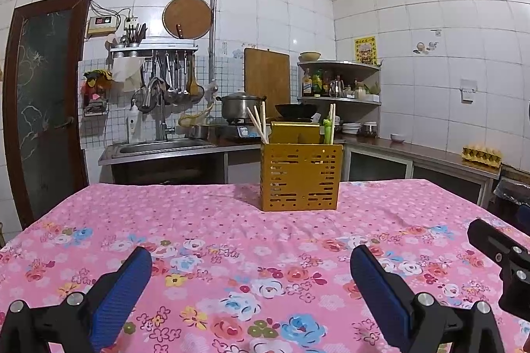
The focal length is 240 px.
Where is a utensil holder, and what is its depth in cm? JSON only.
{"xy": [300, 176], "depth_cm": 44.6}
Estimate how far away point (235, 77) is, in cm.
171.9
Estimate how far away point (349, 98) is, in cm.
180.0
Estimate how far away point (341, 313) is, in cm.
20.3
